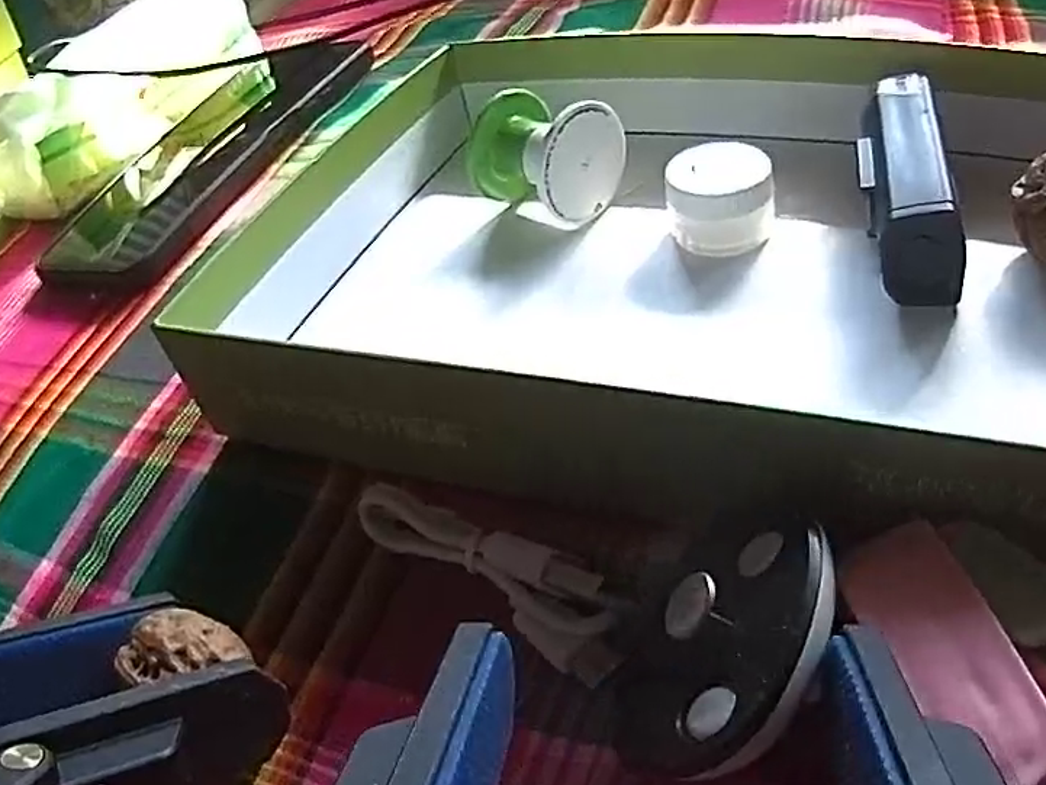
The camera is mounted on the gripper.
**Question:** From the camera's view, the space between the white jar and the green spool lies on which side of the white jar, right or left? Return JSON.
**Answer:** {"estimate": "left"}

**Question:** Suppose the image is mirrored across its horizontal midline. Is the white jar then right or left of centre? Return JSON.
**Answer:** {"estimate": "right"}

